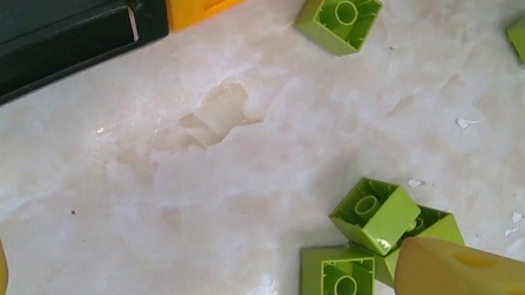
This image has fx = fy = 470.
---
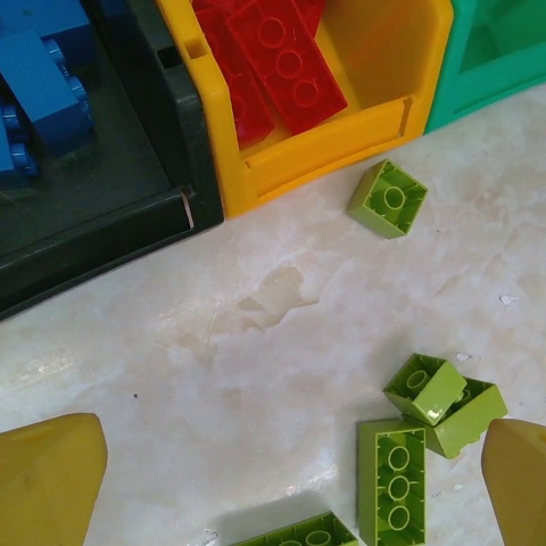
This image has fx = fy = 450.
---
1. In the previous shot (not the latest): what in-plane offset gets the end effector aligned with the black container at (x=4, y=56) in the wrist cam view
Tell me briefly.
Go 7.6 cm to the left and 0.5 cm up.
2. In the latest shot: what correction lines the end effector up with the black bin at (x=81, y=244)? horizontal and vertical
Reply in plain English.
8.6 cm to the left and 0.4 cm up in the end effector's frame.
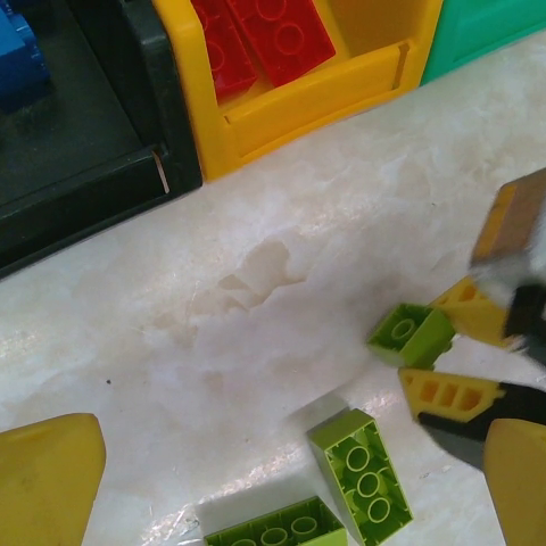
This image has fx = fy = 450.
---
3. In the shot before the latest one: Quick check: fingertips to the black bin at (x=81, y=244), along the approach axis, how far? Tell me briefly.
9.8 cm.
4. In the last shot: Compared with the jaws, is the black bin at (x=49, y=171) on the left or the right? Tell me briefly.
My answer: left.
